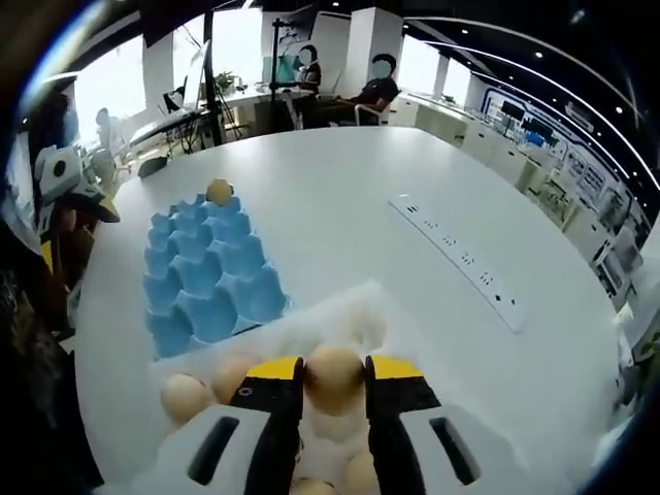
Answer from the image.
What's the depth of point x=160, y=220 in this frame? Answer in cm. About 25.2 centimeters.
Is the egg at x=333, y=375 set back farther from the camera than point x=334, y=245? (Y/N) N.
What's the range from the camera to point x=163, y=138? Answer in cm. About 261.0 centimeters.
